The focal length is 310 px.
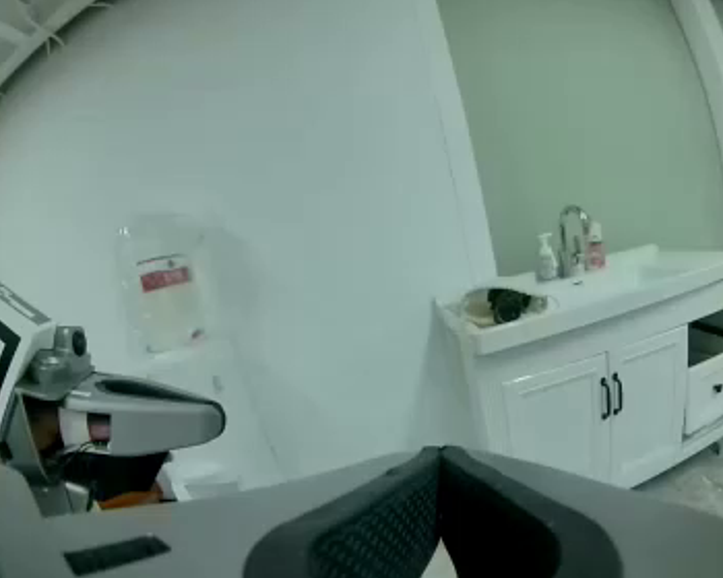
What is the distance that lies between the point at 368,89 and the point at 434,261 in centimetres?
68.6

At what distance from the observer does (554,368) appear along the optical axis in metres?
0.615

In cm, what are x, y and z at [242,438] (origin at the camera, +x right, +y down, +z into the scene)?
(-48.5, 57.8, 117.3)

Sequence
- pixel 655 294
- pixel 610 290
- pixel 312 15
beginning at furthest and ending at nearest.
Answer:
pixel 312 15
pixel 610 290
pixel 655 294

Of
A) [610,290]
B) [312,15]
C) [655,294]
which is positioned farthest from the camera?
[312,15]

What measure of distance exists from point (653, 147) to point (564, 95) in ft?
1.786

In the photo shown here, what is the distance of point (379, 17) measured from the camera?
102.0 cm

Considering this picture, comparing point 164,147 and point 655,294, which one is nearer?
point 655,294

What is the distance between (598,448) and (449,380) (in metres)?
0.590

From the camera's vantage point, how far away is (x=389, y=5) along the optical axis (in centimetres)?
100.7

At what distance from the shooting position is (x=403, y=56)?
40.29 inches

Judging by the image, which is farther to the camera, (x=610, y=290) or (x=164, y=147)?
(x=164, y=147)

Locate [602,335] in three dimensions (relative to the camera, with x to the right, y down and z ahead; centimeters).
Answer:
(55.8, 11.2, 58.7)

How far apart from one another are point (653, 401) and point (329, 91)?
148.5 cm

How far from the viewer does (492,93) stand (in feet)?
3.647

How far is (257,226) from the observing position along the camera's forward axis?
3.845ft

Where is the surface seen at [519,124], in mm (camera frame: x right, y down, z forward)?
(635, -709, 1112)

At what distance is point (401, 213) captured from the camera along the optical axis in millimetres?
1089

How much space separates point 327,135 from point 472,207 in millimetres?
590

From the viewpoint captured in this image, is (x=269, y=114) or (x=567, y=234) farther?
(x=269, y=114)

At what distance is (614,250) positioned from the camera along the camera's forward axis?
1105mm

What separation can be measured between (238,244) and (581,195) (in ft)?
4.693

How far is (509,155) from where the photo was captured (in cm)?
113.3
